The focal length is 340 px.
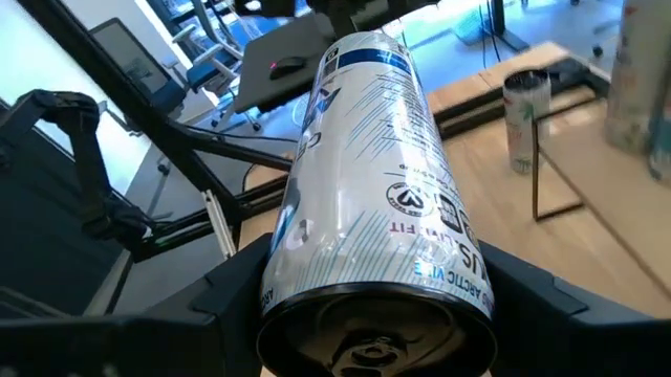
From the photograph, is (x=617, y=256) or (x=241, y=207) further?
(x=241, y=207)

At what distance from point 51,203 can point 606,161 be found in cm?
262.6

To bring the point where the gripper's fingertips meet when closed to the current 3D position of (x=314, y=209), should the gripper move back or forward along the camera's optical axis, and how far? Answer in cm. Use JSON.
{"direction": "back", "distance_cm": 2.2}

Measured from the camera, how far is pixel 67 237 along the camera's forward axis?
6.785ft

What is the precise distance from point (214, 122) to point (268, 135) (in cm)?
80.6

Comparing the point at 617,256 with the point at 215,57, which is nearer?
the point at 617,256

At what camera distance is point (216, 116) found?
10.716 ft

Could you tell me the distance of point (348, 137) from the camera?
105mm

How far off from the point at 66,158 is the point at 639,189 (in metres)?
2.783

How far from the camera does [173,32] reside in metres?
3.183

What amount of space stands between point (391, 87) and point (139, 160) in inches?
146.11

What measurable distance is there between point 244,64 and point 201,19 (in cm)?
173.0

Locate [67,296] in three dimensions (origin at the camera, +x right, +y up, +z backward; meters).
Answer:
(-1.623, -0.644, -1.985)

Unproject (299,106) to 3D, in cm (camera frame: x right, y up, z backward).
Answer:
(-36.2, 69.0, -286.2)

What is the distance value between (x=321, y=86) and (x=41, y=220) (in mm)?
2520

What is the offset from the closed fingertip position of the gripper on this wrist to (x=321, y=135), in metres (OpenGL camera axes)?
(-0.017, 0.036, -0.003)

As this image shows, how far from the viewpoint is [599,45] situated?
6.326 feet

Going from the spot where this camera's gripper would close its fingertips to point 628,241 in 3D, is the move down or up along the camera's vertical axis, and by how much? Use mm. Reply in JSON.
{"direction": "down", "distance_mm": 26}

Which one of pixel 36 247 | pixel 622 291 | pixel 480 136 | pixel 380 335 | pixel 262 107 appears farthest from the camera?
pixel 36 247

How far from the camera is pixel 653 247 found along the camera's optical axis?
26.8 cm

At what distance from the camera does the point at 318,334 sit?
7.8 cm

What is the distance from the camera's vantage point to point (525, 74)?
0.457 meters

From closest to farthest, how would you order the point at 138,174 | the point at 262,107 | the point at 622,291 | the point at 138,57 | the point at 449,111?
the point at 622,291 < the point at 449,111 < the point at 262,107 < the point at 138,57 < the point at 138,174

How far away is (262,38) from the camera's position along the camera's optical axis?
1.400 m

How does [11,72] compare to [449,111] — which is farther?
[11,72]

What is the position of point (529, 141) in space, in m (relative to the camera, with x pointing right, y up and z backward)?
(0.272, 0.067, -0.490)

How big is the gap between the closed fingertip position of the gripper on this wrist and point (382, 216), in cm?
3.1
